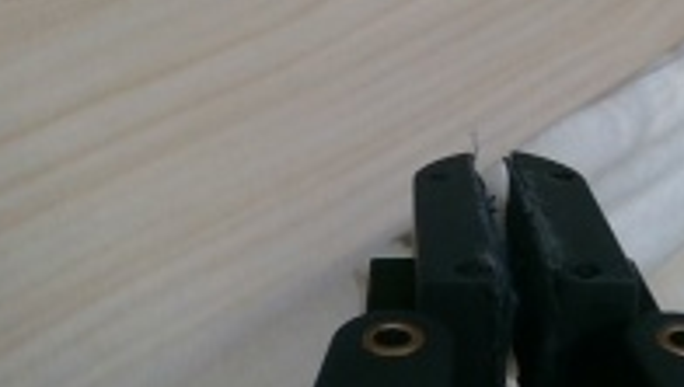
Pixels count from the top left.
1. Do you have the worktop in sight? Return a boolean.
True
